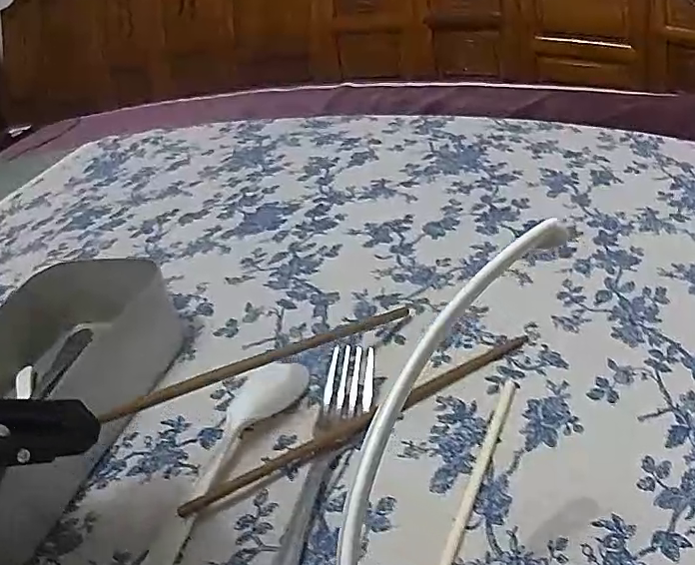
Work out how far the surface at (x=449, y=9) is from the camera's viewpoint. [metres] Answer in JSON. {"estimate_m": 1.231}
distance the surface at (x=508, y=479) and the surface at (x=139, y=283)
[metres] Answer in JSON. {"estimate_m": 0.263}
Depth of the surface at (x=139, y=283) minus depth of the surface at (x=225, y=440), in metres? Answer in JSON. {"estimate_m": 0.093}
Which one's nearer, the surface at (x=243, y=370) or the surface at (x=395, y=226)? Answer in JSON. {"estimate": "surface at (x=243, y=370)"}
